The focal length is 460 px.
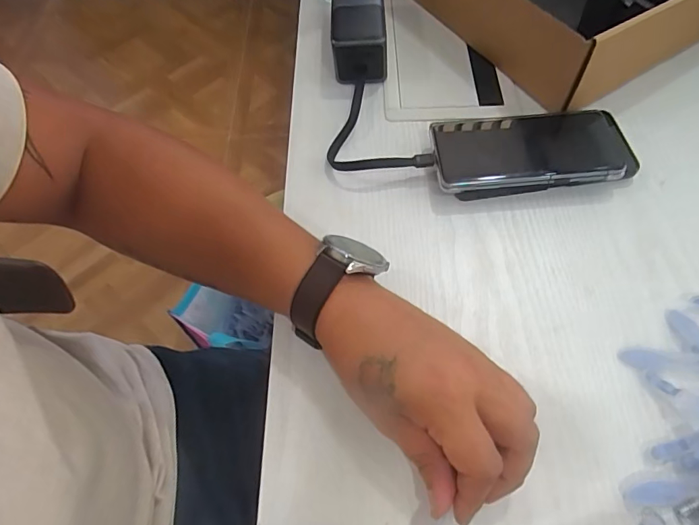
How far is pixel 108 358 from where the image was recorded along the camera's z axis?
1.454 feet

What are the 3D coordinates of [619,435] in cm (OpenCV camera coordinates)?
(17.9, 11.5, 29.1)

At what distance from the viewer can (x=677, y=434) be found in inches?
11.15

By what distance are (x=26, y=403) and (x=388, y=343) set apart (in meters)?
0.219

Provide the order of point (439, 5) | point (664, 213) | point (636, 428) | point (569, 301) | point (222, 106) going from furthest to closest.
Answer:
point (222, 106)
point (439, 5)
point (664, 213)
point (569, 301)
point (636, 428)

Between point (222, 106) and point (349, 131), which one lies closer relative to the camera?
point (349, 131)

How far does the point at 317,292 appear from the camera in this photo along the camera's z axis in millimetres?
292

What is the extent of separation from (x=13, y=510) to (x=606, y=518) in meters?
0.341

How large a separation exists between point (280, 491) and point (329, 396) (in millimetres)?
64

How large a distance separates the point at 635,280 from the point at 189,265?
1.084 feet

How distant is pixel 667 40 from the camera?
0.416m

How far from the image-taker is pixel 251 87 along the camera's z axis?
1.452 m

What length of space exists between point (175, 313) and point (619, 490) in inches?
26.74

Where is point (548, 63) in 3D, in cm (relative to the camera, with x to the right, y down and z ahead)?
(18.3, -18.4, 40.7)

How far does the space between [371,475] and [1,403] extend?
0.221 meters

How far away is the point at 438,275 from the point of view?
35.5 cm

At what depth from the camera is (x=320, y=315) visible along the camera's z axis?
11.32 inches

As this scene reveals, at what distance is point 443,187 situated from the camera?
0.375 meters

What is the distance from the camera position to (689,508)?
26.0 cm

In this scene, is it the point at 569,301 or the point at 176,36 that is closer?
the point at 569,301

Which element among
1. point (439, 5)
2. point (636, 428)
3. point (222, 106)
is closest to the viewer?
point (636, 428)

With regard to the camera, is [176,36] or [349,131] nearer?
[349,131]

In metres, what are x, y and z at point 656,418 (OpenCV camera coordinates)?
(0.205, 0.104, 0.292)
